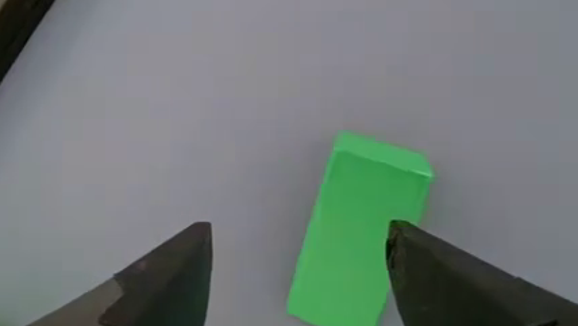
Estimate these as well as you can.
does the camera sit more than 20cm from the green bar block at (358, 236)
Reply YES or NO.

NO

does the camera sit more than 6cm from the spot at pixel (431, 284)
Reply YES or NO.

YES

How much is the distance from the spot at pixel (531, 95) to the green bar block at (358, 236) (centimetres)?

7.1cm

Report the depth value at the spot at pixel (531, 95). Use centimetres.

14.2cm

how far away is the spot at pixel (250, 169) from the camera in this shot
Use centimetres.

14.7cm

Need depth of the spot at pixel (47, 310) from the camera. Use centimetres.

14.5cm

Would you say the spot at pixel (160, 256) is behind the spot at pixel (96, 172), depth-wise, from the camera's view? Reply YES or NO.

NO

Estimate how far from the lens the spot at pixel (211, 299) is. Use centimetres.

14.0cm

